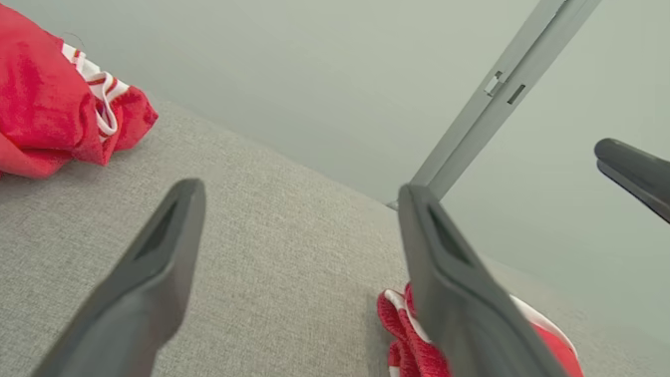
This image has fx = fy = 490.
Point column 60, row 42: less than 57 cm from camera? yes
What's the distance from my viewpoint to point column 212, row 96? Report lengths in centimetres. A rough figure will do. 63
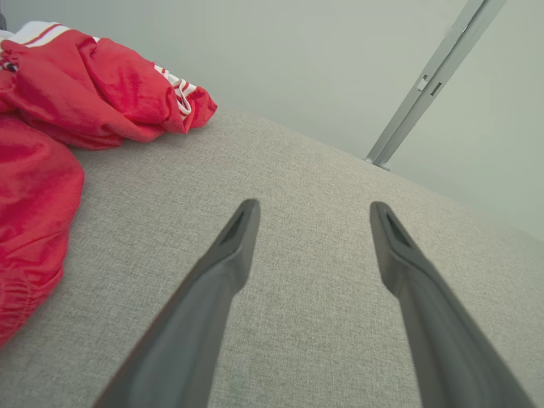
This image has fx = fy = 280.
Point column 273, row 165: less than 20 cm from camera? no
What's the distance from my viewpoint to point column 157, row 27? Report lengths in centimetres. A rough figure will do. 52
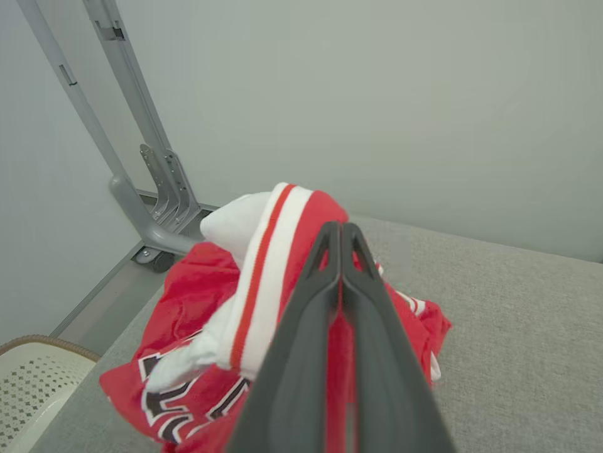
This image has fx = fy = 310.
Point column 280, row 143: less than 31 cm from camera? no
What's the distance from my viewpoint to point column 36, row 51? Report lengths in centimetres. A rough figure will do. 43
